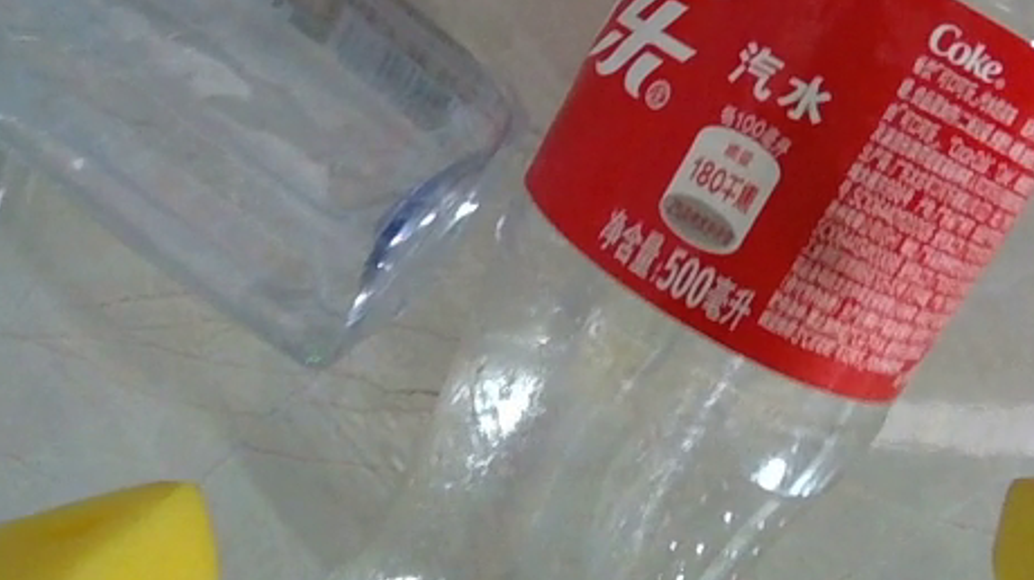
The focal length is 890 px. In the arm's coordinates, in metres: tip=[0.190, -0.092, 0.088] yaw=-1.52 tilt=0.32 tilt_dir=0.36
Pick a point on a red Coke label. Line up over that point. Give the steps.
Red Coke label: at (812, 189)
Spot straight below the gripper: (640, 326)
Offset right in the picture ≈ 0.022 m
Offset up in the picture ≈ 0.035 m
Picture right, in the arm's axes = (cos(yaw), sin(yaw)) = (cos(-1.52), sin(-1.52)) = (0.051, -0.999)
Picture up, in the arm's axes = (-sin(yaw), cos(yaw)) = (0.999, 0.051)
Move = offset right × picture right + offset up × picture up = 0.022 × (0.051, -0.999) + 0.035 × (0.999, 0.051) = (0.036, -0.020) m
Goal = tip + move = (0.190, -0.092) + (0.036, -0.020) = (0.226, -0.112) m
Distance to move = √(0.036² + (-0.020)²) = 0.041 m
Lined up already (within 0.02 m)? 0.041 ≥ 0.02, so no
